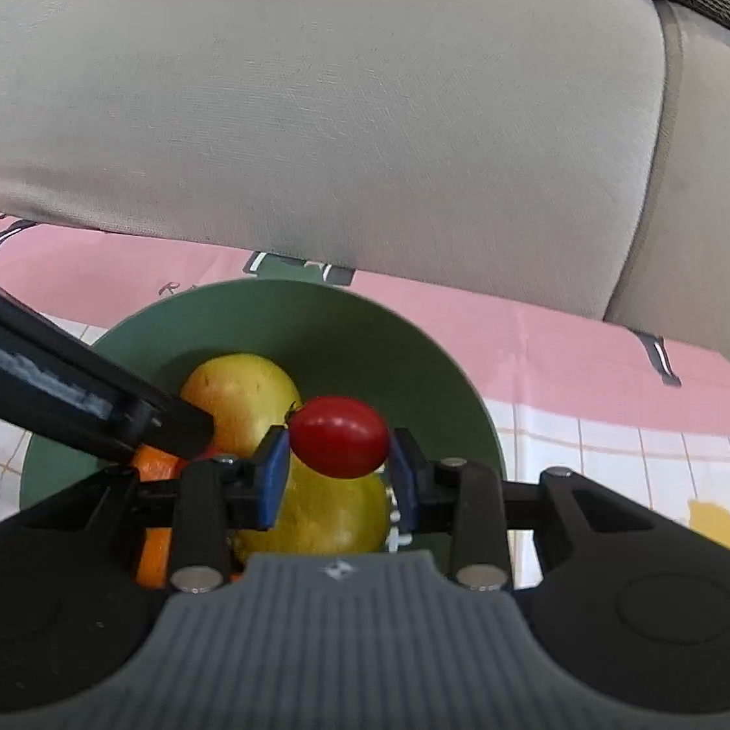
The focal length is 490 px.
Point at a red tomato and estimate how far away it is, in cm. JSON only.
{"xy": [339, 436], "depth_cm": 13.8}
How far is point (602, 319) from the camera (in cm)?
37.7
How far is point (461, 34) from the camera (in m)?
0.30
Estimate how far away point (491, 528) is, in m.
0.07
